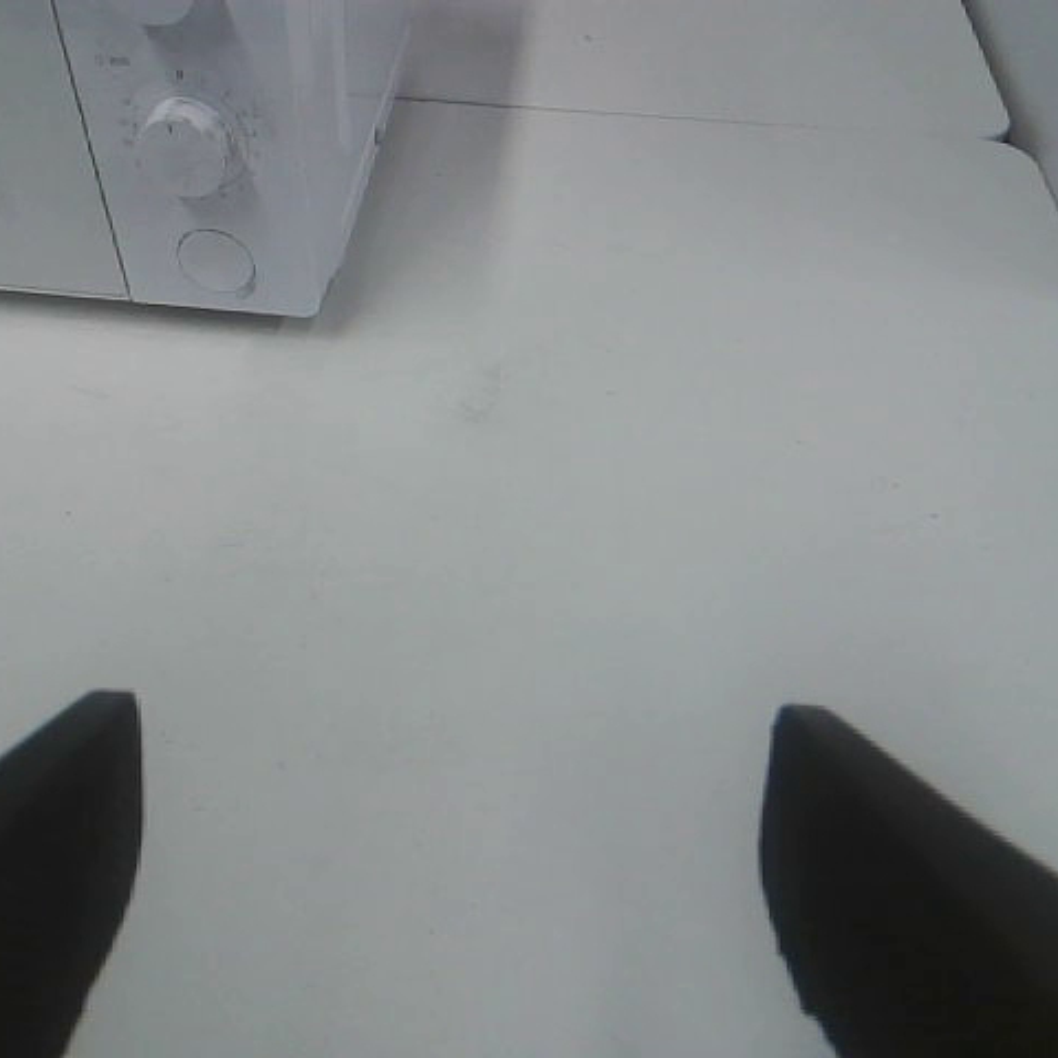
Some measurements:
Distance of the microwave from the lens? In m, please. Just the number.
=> 0.455
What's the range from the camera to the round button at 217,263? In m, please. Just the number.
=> 0.512
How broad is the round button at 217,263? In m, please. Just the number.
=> 0.034
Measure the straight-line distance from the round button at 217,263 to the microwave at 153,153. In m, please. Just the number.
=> 0.067
